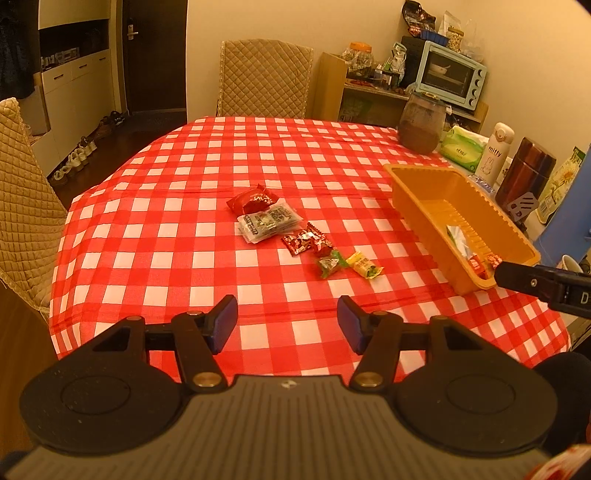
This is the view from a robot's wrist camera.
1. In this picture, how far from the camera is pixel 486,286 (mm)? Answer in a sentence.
It's roughly 263 millimeters from the lens.
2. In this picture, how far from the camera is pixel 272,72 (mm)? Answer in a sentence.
It's roughly 1114 millimeters from the lens.
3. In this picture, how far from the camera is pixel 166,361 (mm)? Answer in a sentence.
It's roughly 229 millimeters from the lens.
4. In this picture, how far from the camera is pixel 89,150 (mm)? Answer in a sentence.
It's roughly 1871 millimeters from the lens.
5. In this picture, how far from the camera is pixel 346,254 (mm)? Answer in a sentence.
It's roughly 368 millimeters from the lens.
